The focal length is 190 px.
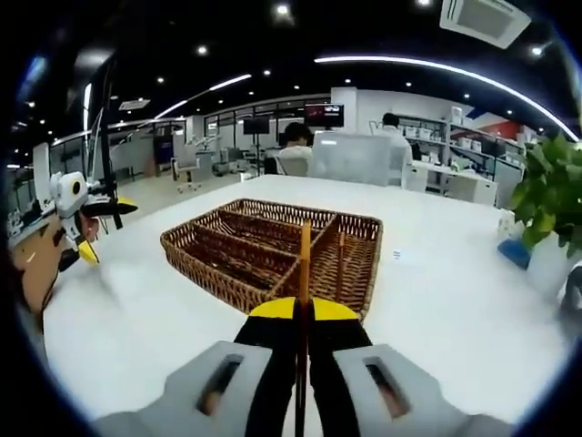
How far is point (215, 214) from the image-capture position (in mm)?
407

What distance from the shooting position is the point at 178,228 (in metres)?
0.322

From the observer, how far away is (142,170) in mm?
4100

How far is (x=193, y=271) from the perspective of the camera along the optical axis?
24.3 centimetres

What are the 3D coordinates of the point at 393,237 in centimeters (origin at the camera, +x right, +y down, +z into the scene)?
(20.6, 5.4, 39.3)

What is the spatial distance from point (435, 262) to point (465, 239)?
180 mm

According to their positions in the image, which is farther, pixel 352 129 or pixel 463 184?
pixel 352 129

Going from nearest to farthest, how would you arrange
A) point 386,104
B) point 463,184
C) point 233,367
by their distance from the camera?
point 233,367 → point 463,184 → point 386,104

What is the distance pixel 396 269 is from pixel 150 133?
6465mm

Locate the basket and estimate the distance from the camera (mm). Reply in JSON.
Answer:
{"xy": [218, 282], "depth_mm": 215}

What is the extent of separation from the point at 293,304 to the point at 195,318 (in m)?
0.181

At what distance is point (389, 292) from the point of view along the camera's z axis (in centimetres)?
24.0

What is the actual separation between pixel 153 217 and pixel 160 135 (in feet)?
19.523

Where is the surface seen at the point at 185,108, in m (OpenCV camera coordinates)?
(-3.565, -3.224, 4.569)

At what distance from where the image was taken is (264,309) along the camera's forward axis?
0.092 m

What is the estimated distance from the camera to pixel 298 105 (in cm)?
484.0

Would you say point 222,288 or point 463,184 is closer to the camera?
point 222,288

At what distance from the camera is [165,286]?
235mm
